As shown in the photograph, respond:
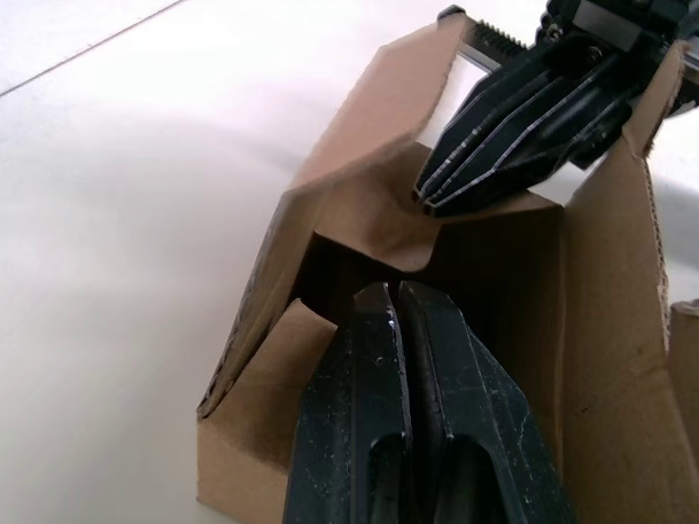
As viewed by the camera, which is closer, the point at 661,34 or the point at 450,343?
the point at 450,343

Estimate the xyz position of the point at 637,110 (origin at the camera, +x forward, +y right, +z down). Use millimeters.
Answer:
(105, 67, -35)

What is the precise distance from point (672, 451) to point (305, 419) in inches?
2.01

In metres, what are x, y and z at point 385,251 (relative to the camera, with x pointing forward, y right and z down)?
(0.116, 0.009, -0.003)

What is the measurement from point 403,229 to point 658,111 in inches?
2.41

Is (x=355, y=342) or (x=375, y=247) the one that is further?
(x=375, y=247)

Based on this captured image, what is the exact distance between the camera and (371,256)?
0.378 feet

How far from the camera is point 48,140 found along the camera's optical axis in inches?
7.40

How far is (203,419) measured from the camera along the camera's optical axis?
3.17 inches

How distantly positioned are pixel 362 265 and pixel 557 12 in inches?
3.73

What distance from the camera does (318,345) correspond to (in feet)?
0.293

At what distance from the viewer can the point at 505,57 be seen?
160 mm

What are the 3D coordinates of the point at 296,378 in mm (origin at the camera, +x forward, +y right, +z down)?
(85, -10, 22)

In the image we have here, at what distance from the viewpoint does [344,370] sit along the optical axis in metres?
0.066

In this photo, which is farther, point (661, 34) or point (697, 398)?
point (661, 34)

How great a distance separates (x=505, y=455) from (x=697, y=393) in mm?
30

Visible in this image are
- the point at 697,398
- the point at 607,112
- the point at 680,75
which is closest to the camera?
the point at 697,398

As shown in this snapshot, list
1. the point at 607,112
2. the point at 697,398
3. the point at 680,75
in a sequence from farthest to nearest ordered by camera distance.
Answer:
the point at 607,112
the point at 680,75
the point at 697,398

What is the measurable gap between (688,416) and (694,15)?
11.7 centimetres

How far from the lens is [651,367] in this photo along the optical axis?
7.0 cm

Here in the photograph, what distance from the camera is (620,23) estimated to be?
0.392ft

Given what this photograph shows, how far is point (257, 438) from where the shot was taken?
0.080 meters

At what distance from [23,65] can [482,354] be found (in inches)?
9.61
